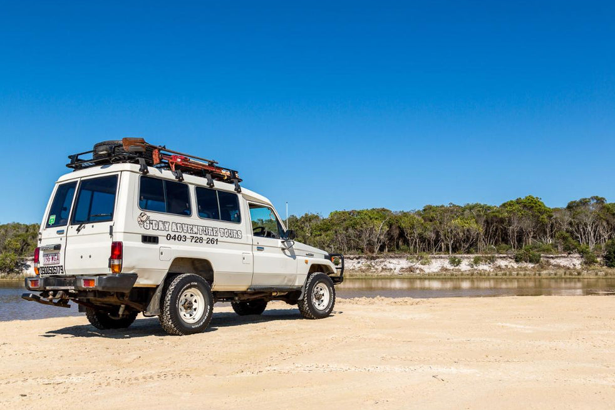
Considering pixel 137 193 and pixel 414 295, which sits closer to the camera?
pixel 137 193

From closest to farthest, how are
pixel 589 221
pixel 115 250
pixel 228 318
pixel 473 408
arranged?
pixel 473 408
pixel 115 250
pixel 228 318
pixel 589 221

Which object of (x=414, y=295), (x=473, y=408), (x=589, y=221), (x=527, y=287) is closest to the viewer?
(x=473, y=408)

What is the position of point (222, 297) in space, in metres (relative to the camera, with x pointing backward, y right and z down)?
(-9.58, -1.57, 1.72)

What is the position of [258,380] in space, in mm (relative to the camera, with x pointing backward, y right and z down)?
(-5242, -493, 1786)

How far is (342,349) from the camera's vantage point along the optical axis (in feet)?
22.6

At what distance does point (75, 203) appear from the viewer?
27.3 feet

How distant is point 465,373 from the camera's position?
544 centimetres

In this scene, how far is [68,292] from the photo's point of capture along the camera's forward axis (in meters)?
7.98

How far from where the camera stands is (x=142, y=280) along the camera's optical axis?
25.4 feet

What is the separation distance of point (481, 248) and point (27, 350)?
222ft

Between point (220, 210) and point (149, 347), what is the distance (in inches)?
117

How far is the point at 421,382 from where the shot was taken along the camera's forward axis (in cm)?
503

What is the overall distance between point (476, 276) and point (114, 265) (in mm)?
49103

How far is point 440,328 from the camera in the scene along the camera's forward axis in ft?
29.4

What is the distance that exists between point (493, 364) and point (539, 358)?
0.76m

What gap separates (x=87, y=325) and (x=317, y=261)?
488cm

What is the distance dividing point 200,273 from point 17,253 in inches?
2770

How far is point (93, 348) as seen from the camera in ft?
23.8

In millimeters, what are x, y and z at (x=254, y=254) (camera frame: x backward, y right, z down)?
(-9844, -1007, 942)

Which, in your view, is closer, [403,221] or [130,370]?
[130,370]

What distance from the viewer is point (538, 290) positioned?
1085 inches

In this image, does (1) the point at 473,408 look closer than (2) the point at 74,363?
Yes
